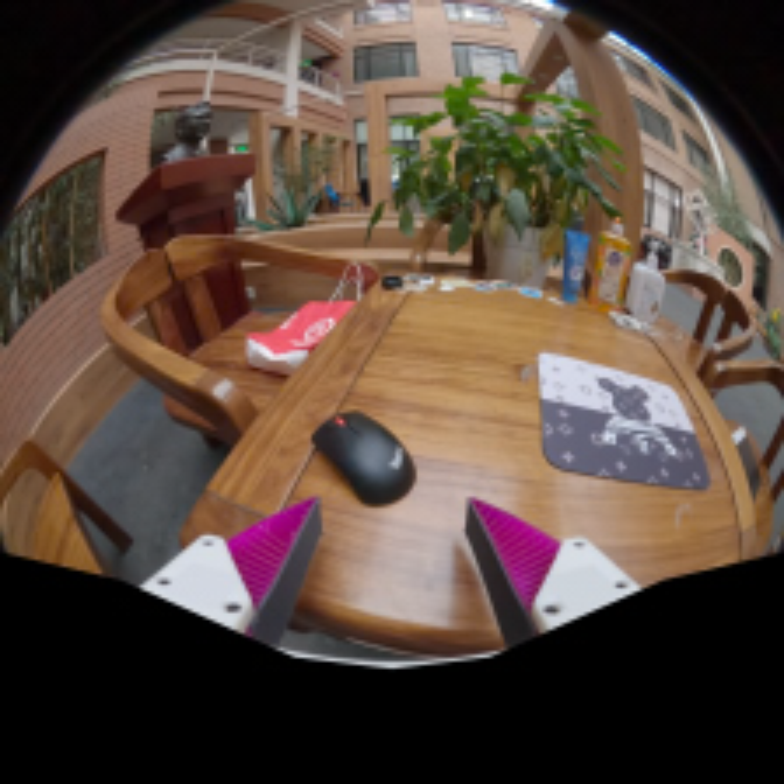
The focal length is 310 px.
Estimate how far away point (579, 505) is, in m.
0.208
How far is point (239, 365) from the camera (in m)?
0.720
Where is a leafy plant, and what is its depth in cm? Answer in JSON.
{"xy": [484, 173], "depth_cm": 81.1}
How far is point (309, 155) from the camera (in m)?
4.579
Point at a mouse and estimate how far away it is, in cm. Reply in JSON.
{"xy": [376, 467], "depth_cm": 22.9}
